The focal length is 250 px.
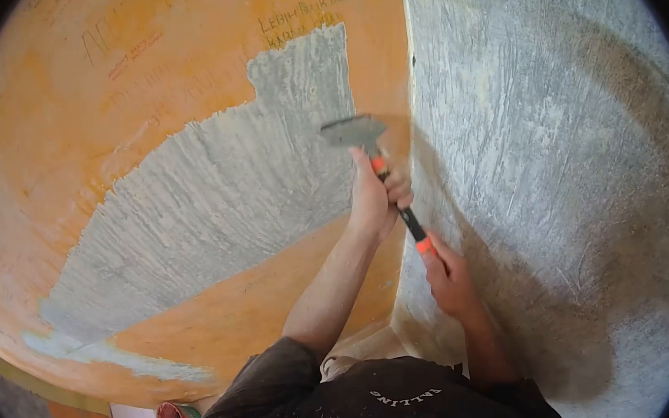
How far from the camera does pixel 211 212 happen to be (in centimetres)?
34.3

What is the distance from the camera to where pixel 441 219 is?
1.496 feet

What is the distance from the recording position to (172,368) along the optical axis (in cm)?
64.4

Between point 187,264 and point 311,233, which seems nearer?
point 187,264

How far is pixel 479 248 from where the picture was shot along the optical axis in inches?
14.49

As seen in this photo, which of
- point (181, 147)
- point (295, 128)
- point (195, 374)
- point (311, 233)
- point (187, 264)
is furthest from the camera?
point (195, 374)

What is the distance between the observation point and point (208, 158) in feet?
0.943

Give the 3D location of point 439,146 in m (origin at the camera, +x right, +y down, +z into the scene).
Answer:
(0.166, -0.100, 0.360)

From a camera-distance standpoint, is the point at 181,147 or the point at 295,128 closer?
the point at 181,147

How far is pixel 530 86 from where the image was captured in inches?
6.32

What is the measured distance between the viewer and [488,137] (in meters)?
0.255

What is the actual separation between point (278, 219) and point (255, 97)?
0.217 meters

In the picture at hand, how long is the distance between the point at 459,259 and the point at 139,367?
102.1 cm

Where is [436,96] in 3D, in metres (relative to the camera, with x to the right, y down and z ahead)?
(0.144, -0.161, 0.307)

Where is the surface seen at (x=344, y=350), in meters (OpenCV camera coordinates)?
(0.062, 0.872, 1.354)

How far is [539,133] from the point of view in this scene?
0.582 feet

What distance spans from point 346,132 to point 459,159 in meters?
0.170

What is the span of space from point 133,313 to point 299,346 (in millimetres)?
419

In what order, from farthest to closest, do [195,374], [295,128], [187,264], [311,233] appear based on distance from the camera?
[195,374] → [311,233] → [187,264] → [295,128]

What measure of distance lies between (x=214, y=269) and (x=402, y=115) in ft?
1.413

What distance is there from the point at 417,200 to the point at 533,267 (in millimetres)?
302

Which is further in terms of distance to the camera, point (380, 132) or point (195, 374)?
point (195, 374)

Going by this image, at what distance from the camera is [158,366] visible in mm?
595
